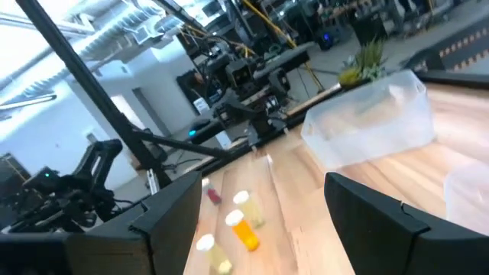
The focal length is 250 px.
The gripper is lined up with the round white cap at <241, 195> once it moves 1.2 cm to the left and 17.9 cm down.
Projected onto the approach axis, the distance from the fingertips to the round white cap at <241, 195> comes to 26.0 cm.
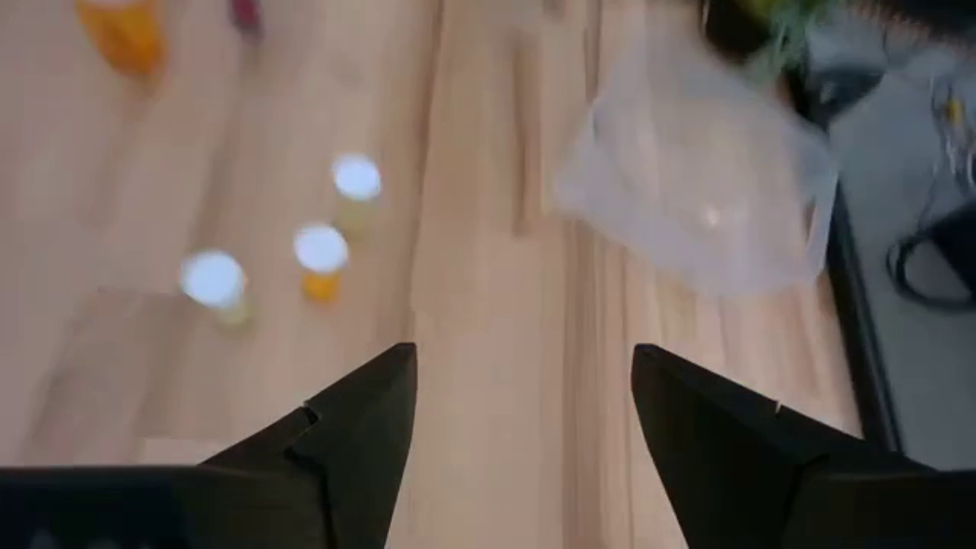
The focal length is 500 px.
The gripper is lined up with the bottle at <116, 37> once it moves 23.6 cm to the left and 8.7 cm up.
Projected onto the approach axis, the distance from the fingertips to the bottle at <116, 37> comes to 23.9 cm.
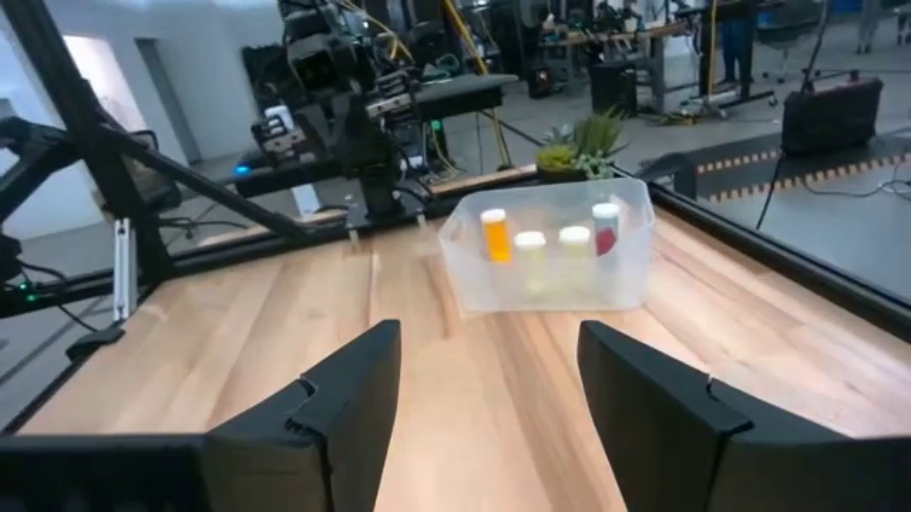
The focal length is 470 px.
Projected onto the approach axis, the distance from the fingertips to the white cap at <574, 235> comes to 31.4 cm.
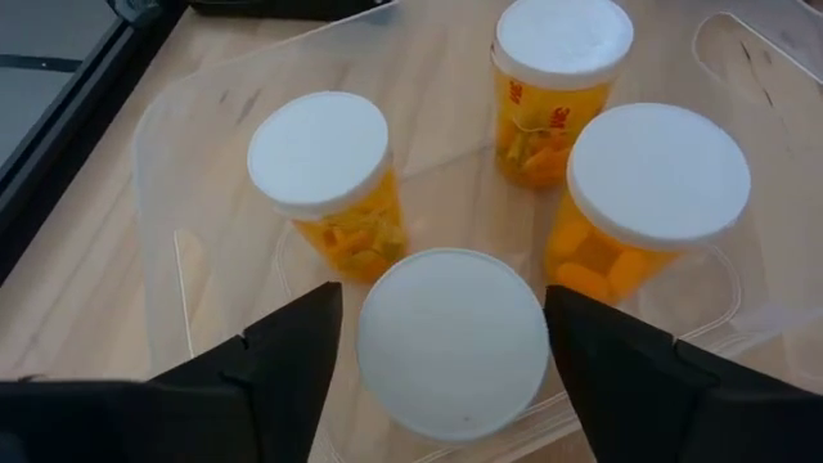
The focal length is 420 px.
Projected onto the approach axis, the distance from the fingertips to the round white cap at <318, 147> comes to 2.8 cm.
